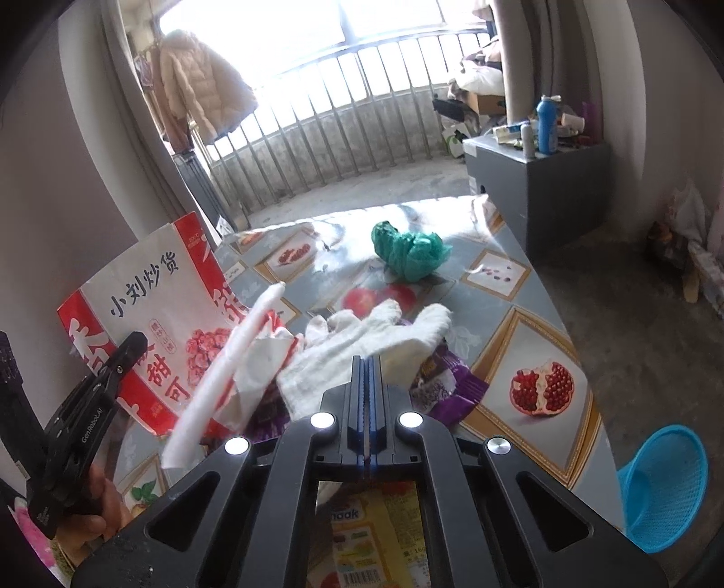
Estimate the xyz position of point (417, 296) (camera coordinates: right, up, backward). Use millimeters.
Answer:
(55, 4, -317)

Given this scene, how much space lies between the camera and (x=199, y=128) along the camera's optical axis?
127.6 centimetres

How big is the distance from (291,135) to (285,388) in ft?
7.370

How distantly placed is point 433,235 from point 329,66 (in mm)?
2022

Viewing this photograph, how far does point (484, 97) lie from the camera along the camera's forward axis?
1028 millimetres

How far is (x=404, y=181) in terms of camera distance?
174.5 cm

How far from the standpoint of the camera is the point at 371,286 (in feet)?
1.159

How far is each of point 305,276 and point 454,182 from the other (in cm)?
144.7

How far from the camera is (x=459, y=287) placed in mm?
307

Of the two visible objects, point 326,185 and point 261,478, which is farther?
point 326,185

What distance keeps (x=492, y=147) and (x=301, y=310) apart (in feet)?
2.800

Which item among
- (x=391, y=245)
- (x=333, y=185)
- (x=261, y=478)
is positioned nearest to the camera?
(x=261, y=478)

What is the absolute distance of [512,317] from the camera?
0.257 meters

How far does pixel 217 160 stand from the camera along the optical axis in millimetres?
1952

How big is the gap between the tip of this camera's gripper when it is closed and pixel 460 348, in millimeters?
151

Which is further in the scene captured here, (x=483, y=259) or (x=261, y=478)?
(x=483, y=259)

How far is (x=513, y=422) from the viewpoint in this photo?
0.189 m

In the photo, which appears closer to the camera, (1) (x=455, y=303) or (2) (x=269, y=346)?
(2) (x=269, y=346)

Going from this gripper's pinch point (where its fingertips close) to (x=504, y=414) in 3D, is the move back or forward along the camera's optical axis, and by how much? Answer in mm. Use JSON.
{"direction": "forward", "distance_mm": 68}

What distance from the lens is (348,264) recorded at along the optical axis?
15.80 inches

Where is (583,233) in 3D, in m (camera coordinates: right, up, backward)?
(0.893, 0.276, -0.887)

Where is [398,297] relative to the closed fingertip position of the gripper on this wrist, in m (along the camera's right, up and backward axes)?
(0.034, 0.039, -0.195)

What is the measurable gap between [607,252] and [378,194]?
1.363 m

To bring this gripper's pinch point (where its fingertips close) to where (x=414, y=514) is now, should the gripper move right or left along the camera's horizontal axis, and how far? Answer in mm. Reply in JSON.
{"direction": "right", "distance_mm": 32}

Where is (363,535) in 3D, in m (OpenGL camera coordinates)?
(-0.004, -0.174, -0.151)

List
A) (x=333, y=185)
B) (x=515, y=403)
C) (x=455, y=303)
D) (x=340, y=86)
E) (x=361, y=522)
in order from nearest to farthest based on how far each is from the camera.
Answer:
(x=361, y=522) < (x=515, y=403) < (x=455, y=303) < (x=340, y=86) < (x=333, y=185)

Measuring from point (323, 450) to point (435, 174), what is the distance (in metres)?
1.901
